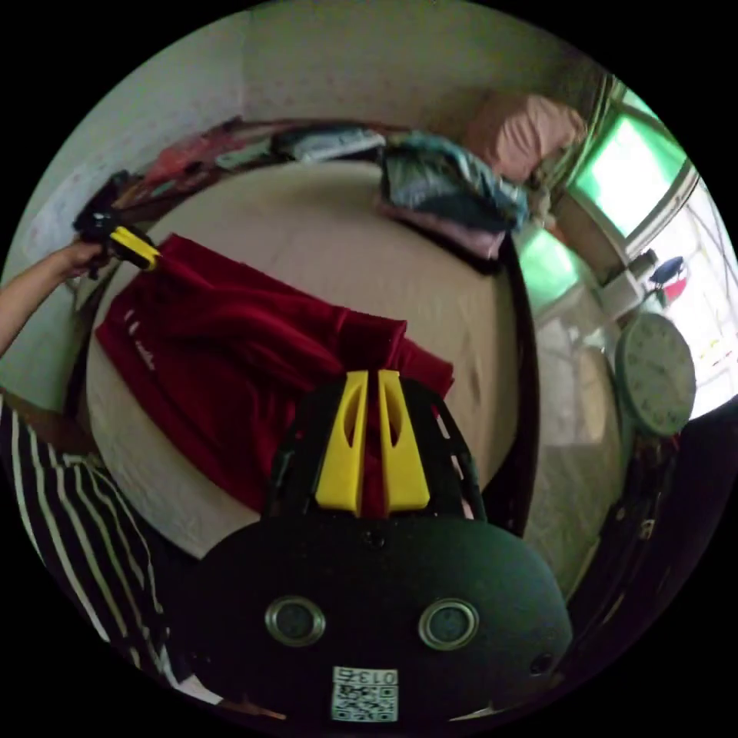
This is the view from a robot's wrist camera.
Q: distance from camera to point (x=213, y=446), in m? Return JSON.
A: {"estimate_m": 0.20}
Q: Does point (x=469, y=289) fall at a range of less than 0.18 m from the camera? Return JSON.
A: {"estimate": false}
Q: What's the length of the vector from point (x=225, y=487) to point (x=213, y=446), in m? Return JSON.
A: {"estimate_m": 0.05}
Q: How far is point (x=469, y=289) from point (x=542, y=487), in m? Return JSON.
A: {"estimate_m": 0.33}
